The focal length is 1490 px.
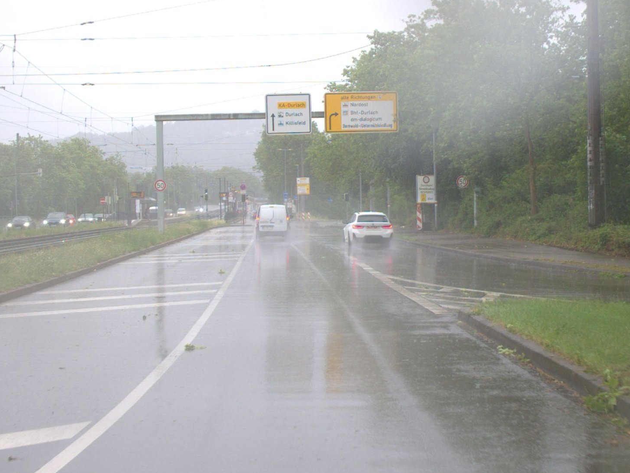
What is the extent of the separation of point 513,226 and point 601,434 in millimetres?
56248

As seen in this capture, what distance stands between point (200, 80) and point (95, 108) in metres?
5.29

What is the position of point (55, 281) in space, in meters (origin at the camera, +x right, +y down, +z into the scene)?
(-5.03, 0.87, 28.87)

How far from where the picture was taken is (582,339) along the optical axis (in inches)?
600

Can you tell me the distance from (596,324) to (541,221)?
4235cm

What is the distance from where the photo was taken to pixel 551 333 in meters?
16.0

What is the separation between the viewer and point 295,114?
242 feet

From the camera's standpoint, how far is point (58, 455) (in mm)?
9204

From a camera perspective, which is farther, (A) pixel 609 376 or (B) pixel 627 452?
(A) pixel 609 376

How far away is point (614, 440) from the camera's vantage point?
993cm

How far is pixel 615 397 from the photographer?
1130 centimetres

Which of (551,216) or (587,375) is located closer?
(587,375)

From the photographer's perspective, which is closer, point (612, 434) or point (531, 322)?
point (612, 434)

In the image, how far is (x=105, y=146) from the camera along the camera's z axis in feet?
240

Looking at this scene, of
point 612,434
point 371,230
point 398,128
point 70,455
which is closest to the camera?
point 70,455

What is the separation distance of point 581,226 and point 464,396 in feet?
69.6

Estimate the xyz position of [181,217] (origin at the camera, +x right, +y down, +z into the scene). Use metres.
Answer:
(-6.59, -0.92, 73.80)

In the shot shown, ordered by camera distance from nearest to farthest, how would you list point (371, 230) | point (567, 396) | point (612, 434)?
point (612, 434), point (567, 396), point (371, 230)

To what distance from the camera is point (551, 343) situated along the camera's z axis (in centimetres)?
1529

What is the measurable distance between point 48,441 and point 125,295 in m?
16.2

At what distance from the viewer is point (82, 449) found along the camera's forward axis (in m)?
9.47

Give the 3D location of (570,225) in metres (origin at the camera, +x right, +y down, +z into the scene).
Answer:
(9.42, -0.40, 54.95)

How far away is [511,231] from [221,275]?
52.4ft
